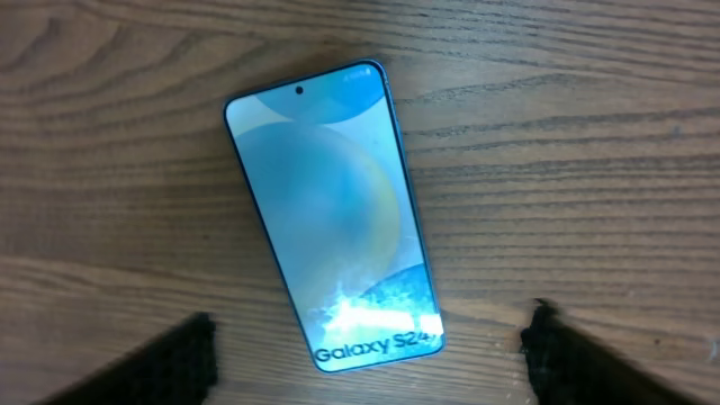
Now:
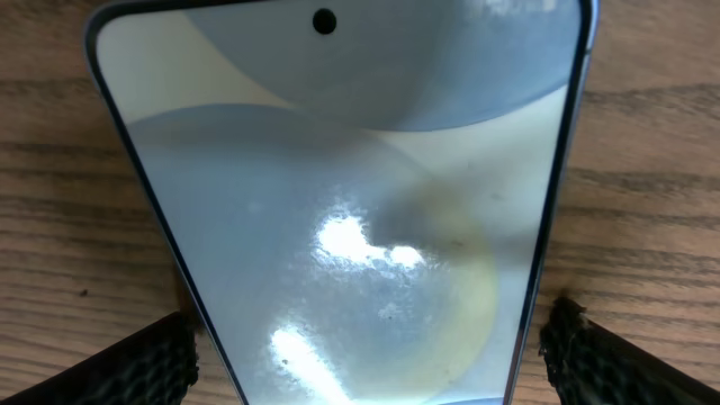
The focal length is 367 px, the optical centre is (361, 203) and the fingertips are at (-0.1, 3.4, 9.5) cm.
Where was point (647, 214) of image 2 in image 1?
[454, 147]
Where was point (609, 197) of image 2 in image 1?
[434, 141]
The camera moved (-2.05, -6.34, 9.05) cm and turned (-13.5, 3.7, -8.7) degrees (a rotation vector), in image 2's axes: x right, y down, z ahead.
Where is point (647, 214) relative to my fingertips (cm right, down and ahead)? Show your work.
In image 1: (454, 147)
Lens distortion: small
Without the rotation = (454, 147) rotated by (13.5, -3.7, 8.7) degrees = (449, 70)
Disparity in x = 449 - 647 = -198 px
Pixels from centre = 449 - 361 = 88 px
Depth = (focal length · move right - pixels from centre · move ahead) / disparity = (367 · (-2.05) - 88 · 9.05) / (-198) = (-752.35 - 796.4) / (-198) = -1548.75 / (-198) = 7.8 cm
Right of the camera = (x - centre x) · depth / focal length = (647 - 361) · 7.8 / 367 = 6.1 cm
Down from the camera = (y - centre y) · depth / focal length = (214 - 203) · 7.8 / 367 = 0.2 cm
Offset = (right, down, depth) - fingertips = (6.1, 0.2, 7.8) - (-0.1, 3.4, 9.5) = (6.2, -3.2, -1.7) cm
Between the fingers? no
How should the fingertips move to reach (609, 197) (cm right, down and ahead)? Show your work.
In image 1: (434, 141)
Lens distortion: small
Without the rotation = (434, 141) rotated by (13.5, -3.7, 8.7) degrees = (429, 59)
Disparity in x = 429 - 609 = -180 px
Pixels from centre = 429 - 361 = 68 px
Depth = (focal length · move right - pixels from centre · move ahead) / disparity = (367 · (-2.05) - 68 · 9.05) / (-180) = (-752.35 - 615.4) / (-180) = -1367.75 / (-180) = 7.6 cm
Right of the camera = (x - centre x) · depth / focal length = (609 - 361) · 7.6 / 367 = 5.1 cm
Down from the camera = (y - centre y) · depth / focal length = (197 - 203) · 7.6 / 367 = -0.1 cm
Offset = (right, down, depth) - fingertips = (5.1, -0.1, 7.6) - (-0.1, 3.4, 9.5) = (5.2, -3.5, -1.9) cm
Between the fingers? no
